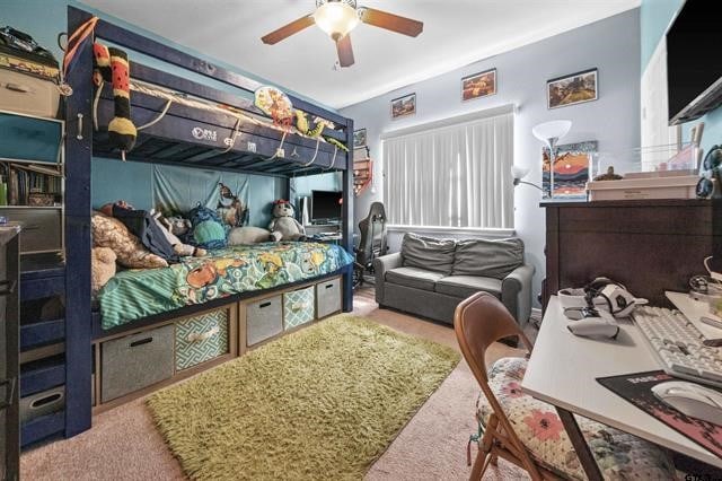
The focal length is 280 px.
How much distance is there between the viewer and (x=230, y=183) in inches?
133

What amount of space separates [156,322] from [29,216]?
833 millimetres

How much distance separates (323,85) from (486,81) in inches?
83.9

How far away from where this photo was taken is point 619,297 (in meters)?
1.02

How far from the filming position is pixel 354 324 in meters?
2.84

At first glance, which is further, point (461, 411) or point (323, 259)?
point (323, 259)

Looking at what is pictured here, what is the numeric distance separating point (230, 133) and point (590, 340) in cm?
235

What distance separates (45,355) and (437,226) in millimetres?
3609

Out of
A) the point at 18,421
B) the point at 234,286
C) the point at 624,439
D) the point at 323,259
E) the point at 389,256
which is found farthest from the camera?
the point at 389,256

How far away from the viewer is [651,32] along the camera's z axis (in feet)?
6.74

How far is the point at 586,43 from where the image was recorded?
268 centimetres

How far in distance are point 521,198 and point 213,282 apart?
3108 millimetres

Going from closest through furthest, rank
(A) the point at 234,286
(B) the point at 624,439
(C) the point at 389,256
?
(B) the point at 624,439 < (A) the point at 234,286 < (C) the point at 389,256

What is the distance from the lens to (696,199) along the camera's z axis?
1.05m

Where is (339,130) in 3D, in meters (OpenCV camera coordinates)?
(-0.24, -1.21, 3.14)

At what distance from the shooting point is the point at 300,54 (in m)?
3.18

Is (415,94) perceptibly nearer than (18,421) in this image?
No

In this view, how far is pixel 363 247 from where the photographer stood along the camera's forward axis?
12.6 ft

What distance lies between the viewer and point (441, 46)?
3031 mm

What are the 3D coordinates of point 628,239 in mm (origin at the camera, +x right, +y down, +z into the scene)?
(1128, -2, 1197)

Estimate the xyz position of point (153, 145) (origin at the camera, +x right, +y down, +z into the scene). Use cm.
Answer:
(-168, -77, 231)

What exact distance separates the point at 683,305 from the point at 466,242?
2.40m
